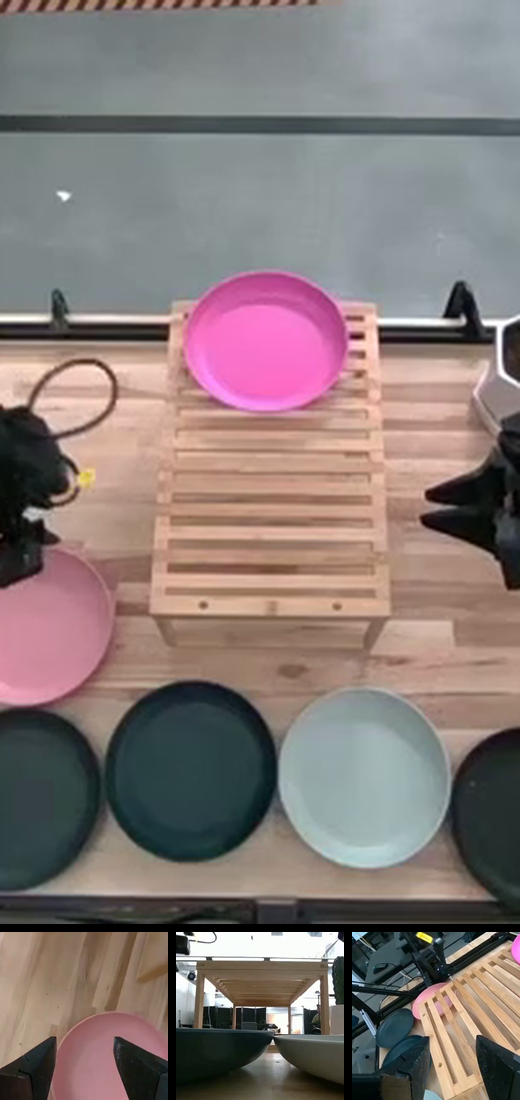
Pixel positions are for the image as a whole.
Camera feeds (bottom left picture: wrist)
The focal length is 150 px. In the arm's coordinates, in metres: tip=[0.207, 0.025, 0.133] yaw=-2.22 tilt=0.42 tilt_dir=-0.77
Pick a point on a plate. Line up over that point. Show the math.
Plate: at (110, 1025)
Where the gripper would land: (75, 1034)
Offset right in the image ~ 0.062 m
Offset up in the image ~ 0.014 m
Image right, in the arm's axes = (cos(yaw), sin(yaw)) = (cos(-2.22), sin(-2.22)) = (-0.605, -0.797)
Image up, in the arm's axes = (-sin(yaw), cos(yaw)) = (0.797, -0.605)
Move = offset right * image right + offset up * image up = 0.062 * (-0.605, -0.797) + 0.014 * (0.797, -0.605) = (-0.026, -0.058) m
Target = tip + move = (0.207, 0.025) + (-0.026, -0.058) = (0.181, -0.033) m
Length of the move = sqrt((-0.026)**2 + (-0.058)**2) = 0.064 m
Lined up already (within 0.02 m)? 0.064 >= 0.02, so no
